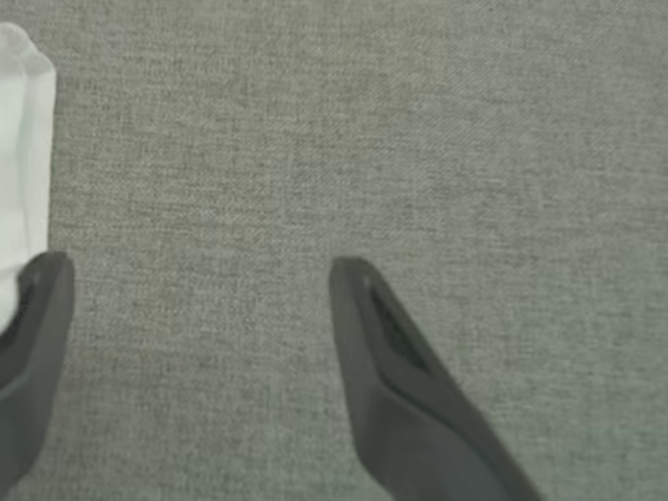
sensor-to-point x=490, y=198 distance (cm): 16.2
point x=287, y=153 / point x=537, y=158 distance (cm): 5.7
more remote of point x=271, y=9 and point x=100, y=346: point x=271, y=9
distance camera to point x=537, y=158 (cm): 16.9
